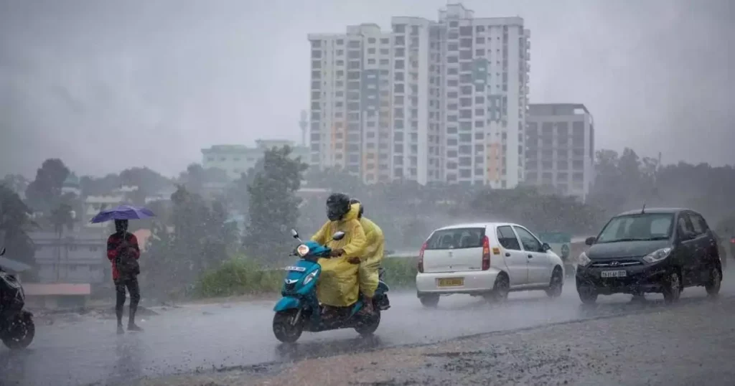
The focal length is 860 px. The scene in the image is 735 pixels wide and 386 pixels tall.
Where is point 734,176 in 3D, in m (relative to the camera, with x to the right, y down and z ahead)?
(23.81, -1.09, 56.09)

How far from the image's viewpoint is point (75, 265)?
111 feet

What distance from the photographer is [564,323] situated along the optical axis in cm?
1304

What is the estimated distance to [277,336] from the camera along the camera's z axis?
11.3 meters

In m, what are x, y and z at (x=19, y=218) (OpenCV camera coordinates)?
(-12.81, 0.94, 31.86)

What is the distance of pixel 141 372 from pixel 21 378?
3.83ft

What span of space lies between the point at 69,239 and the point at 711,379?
30665 millimetres

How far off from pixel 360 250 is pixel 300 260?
31.0 inches

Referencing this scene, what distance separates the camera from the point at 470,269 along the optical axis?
1702 cm

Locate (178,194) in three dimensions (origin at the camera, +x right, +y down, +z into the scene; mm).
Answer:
(-10102, 58, 46188)

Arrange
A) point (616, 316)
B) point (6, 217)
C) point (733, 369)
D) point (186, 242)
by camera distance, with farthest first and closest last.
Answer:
point (186, 242), point (6, 217), point (616, 316), point (733, 369)

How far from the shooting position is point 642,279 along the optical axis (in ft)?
51.3

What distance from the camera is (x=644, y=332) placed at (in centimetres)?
1173

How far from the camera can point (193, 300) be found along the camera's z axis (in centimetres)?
2025

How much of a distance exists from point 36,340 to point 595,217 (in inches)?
1819

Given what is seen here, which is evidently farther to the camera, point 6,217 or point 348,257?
point 6,217

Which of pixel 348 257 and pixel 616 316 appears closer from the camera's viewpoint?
pixel 348 257

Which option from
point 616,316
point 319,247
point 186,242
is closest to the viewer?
point 319,247

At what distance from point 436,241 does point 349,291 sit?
6.52m

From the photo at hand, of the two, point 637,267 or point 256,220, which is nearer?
point 637,267

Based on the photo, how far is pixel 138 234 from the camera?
47094mm

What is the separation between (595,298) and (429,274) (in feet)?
10.6

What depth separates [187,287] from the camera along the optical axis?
27.8m
